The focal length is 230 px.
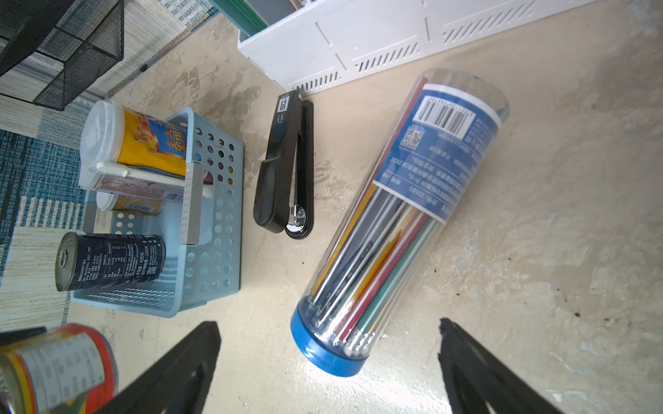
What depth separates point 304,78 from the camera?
26.1cm

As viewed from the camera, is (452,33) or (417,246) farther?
(452,33)

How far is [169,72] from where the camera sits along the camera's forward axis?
0.490 meters

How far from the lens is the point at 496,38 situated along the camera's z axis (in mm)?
195

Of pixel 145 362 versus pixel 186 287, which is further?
pixel 145 362

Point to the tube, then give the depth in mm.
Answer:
(394,222), 161 mm

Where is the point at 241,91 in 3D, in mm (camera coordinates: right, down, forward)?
(-133, -164, 359)

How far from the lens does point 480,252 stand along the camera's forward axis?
180 millimetres

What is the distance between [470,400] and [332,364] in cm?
10.3

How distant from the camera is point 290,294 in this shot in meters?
0.262

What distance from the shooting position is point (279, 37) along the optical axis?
0.209m

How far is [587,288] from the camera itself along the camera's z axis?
149 millimetres

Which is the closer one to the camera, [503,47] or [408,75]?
[503,47]

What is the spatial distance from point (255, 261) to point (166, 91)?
0.425m

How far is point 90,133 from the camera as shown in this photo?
22.0cm

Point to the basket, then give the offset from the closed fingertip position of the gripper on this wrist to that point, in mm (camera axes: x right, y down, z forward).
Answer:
(218, 229), offset (-130, -23, 181)

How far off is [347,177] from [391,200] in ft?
0.295

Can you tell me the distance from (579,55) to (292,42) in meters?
0.223

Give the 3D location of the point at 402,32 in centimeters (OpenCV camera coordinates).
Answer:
(6.4, -13.7, 19.8)
